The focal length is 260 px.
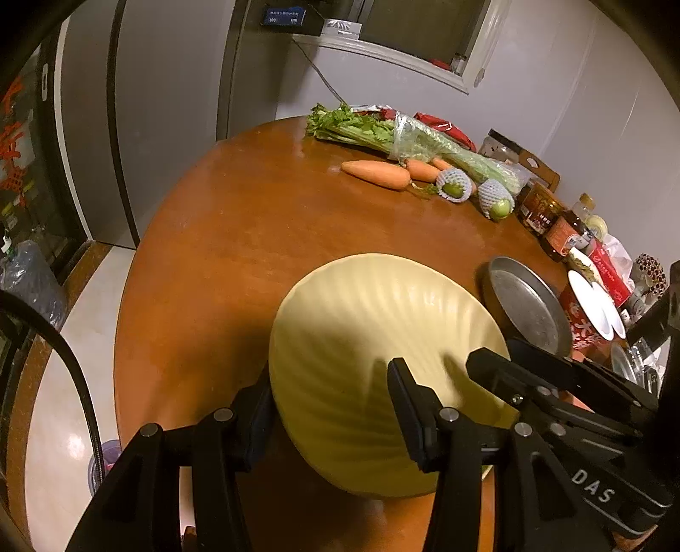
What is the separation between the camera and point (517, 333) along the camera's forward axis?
0.179 metres

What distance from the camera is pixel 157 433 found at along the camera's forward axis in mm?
61

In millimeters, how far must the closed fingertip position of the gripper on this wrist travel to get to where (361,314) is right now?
35

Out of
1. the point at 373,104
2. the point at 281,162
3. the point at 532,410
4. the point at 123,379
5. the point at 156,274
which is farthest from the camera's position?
the point at 373,104

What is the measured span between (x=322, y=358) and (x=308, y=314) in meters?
0.024

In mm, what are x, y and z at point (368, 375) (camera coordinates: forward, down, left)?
(134, 42, -16)

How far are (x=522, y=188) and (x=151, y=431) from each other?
702 millimetres

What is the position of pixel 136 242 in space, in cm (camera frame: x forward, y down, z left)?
(96.0, -26.2, 96.4)

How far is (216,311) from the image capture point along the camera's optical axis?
0.151m

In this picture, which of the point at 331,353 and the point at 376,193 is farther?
the point at 376,193

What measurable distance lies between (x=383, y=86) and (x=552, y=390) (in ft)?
4.571

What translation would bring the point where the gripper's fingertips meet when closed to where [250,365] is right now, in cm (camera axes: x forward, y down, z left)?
(0.6, 0.4, 4.9)

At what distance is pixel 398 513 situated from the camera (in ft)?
0.330

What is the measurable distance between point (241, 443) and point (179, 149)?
908 mm

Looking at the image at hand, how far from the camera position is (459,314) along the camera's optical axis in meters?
0.169

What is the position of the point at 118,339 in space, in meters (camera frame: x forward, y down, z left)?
(0.118, 0.026, 0.136)

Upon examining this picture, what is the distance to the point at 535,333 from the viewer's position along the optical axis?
0.216m

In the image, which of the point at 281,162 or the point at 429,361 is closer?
the point at 429,361

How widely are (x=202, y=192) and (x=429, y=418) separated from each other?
266 millimetres

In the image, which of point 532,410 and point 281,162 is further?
point 281,162

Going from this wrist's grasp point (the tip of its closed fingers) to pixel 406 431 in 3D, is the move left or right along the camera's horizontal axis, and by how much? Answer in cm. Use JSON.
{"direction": "right", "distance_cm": 2.5}

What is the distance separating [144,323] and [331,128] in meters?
0.371

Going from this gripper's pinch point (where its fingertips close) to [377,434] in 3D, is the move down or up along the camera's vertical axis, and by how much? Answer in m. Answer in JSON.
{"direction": "down", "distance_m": 0.031}

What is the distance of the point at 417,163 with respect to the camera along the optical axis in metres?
0.341

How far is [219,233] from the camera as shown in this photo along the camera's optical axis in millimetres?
193

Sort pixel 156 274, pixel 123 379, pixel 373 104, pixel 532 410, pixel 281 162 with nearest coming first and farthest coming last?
pixel 532 410 < pixel 123 379 < pixel 156 274 < pixel 281 162 < pixel 373 104

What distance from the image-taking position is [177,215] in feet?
0.639
